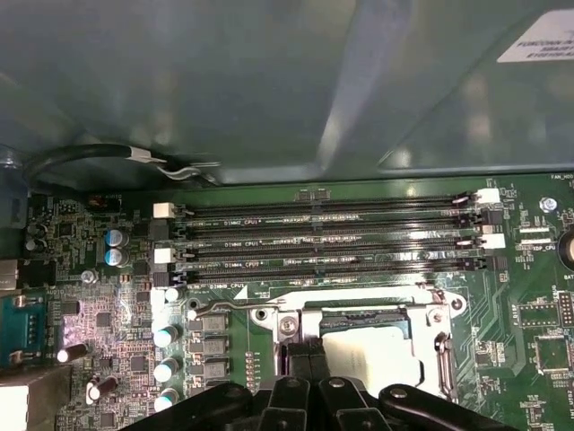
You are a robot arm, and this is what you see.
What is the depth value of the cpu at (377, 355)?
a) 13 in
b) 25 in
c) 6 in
c
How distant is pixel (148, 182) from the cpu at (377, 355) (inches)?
5 in
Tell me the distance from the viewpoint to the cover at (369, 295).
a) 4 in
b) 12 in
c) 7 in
c
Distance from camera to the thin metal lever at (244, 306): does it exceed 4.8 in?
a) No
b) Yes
b
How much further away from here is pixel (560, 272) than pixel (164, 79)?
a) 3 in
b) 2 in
a
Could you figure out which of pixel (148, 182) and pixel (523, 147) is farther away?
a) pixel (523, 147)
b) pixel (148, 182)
b
